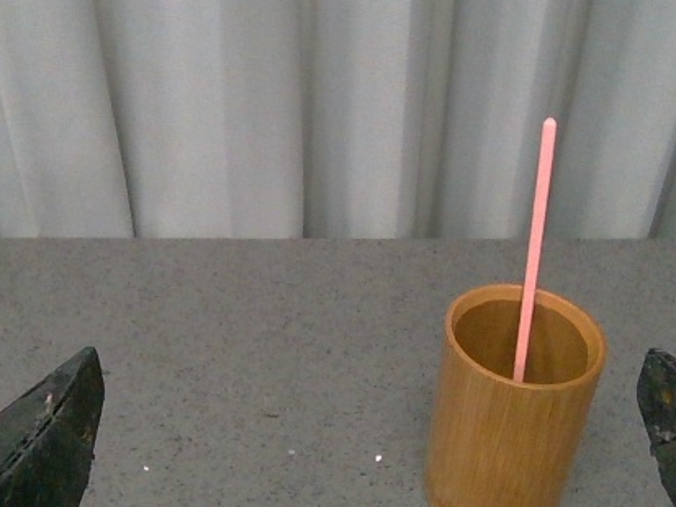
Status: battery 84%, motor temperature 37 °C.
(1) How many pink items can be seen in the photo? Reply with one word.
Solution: One
(2) Give me the range from the camera to the spot at (464, 345). (in millimeters)
Solution: It's about 376 millimetres away.
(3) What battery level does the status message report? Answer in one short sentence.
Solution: The battery level is 84%.
(4) Between the single pink chopstick at (532, 247) and the round bamboo holder at (513, 437), what's the distance? (in millimeters)
Solution: They're about 103 millimetres apart.
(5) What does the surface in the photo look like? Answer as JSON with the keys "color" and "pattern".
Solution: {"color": "grey", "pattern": "speckled"}
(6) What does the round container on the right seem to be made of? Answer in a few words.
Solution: Bamboo or light wood
(7) Please report the distance between the lens and the round bamboo holder at (513, 437). (in millimeters)
Solution: I'd estimate 335 millimetres.
